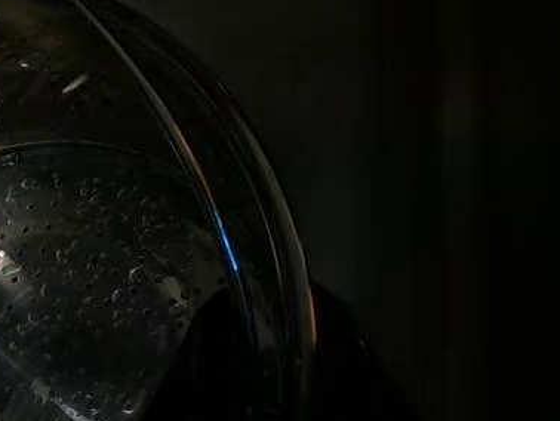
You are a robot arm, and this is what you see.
### Estimate the distance from the camera to pixel (187,279). Round it. Don't use digits.
fourteen centimetres

### Okay, how far behind pixel (308,329) does pixel (34,366) sit? Round it. Don't use digits.
six centimetres

### What distance is pixel (289,269) from the camera at? Round it. Don't use digits.
eight centimetres

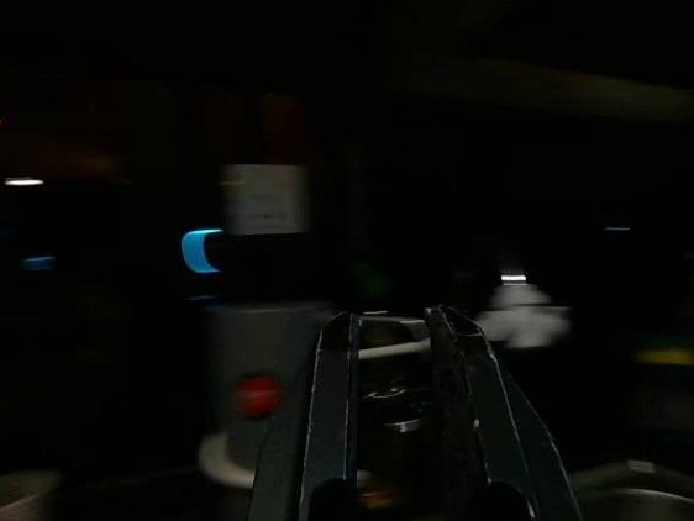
### Estimate the distance from the camera to pixel (669,489). Round it. Don't use digits.
sixty-two centimetres

### Okay, how far behind pixel (514,391) does pixel (585,99) sit? Round it. Don't use digits.
seventy-nine centimetres

### What distance is pixel (548,466) from the camera at? Round it. Don't use digits.
seven centimetres

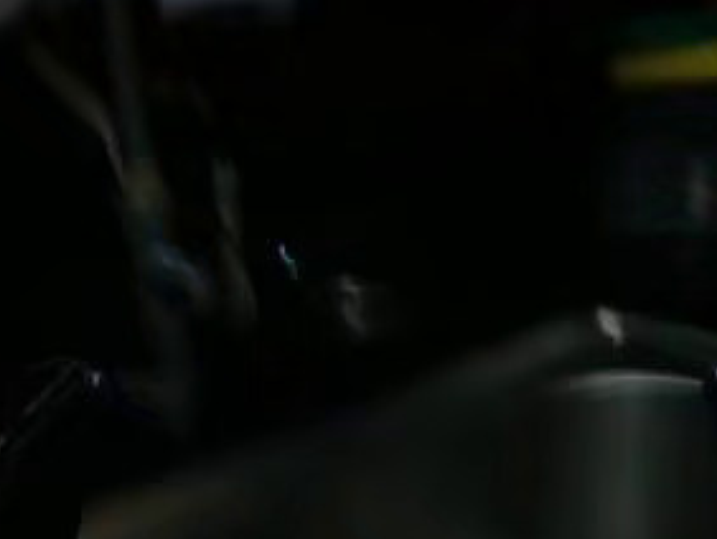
### Estimate the distance from the camera to pixel (436,375). Round it. Don't use digits.
fifty-three centimetres

### Okay, how far behind pixel (265,446) does pixel (692,19) sit? Round it. Don't use digits.
eighteen centimetres

### What distance is pixel (161,512) from the camera at? Round it. Don't use digits.
forty-three centimetres

